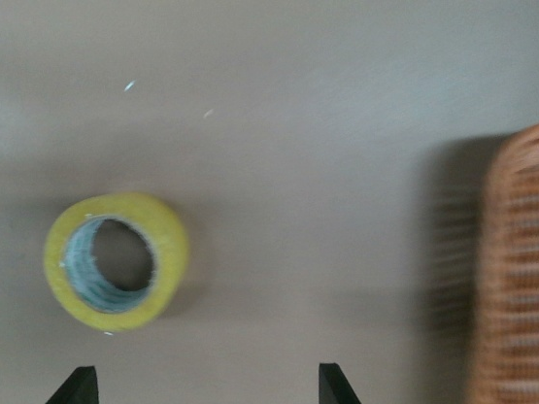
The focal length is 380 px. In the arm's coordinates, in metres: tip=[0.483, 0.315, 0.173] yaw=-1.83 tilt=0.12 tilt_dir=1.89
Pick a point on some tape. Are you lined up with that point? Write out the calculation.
Tape: at (107, 308)
Going straight down, the gripper lands at: (237, 270)
Gap right in the image ≈ -0.103 m
Gap up in the image ≈ -0.023 m
Image right, in the arm's axes = (cos(yaw), sin(yaw)) = (cos(-1.83), sin(-1.83)) = (-0.256, -0.967)
Image up, in the arm's axes = (-sin(yaw), cos(yaw)) = (0.967, -0.256)
Move = gap right × image right + gap up × image up = -0.103 × (-0.256, -0.967) + (-0.023) × (0.967, -0.256) = (0.004, 0.105) m
Target = tip + move = (0.483, 0.315) + (0.004, 0.105) = (0.487, 0.420) m
Length of the move = √(0.004² + 0.105²) = 0.105 m
Lined up (within 0.02 m)? 0.105 ≥ 0.02, so no
